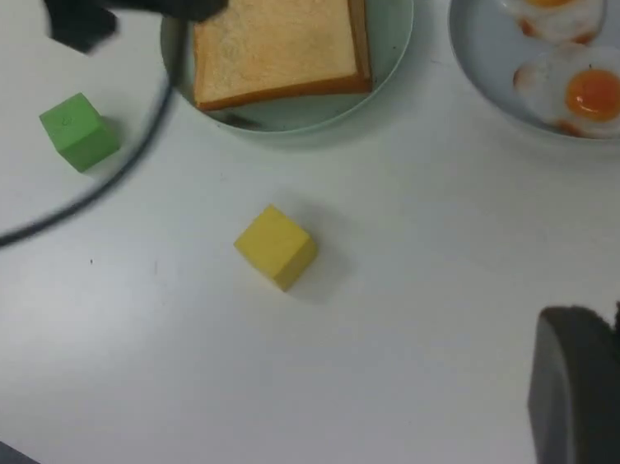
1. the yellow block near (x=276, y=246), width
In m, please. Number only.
0.04
